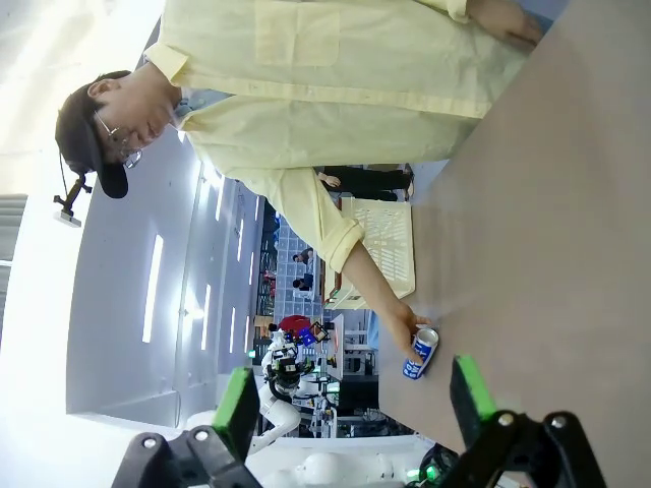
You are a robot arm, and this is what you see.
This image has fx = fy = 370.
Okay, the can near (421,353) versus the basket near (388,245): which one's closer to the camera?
The can.
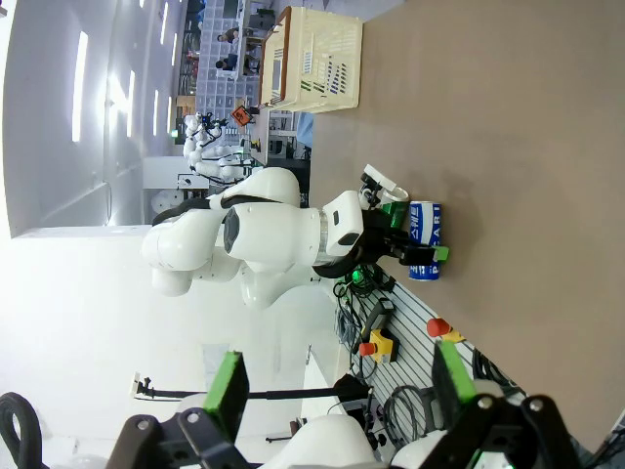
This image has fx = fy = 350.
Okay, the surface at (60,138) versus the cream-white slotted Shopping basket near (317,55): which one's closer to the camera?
The cream-white slotted Shopping basket near (317,55).
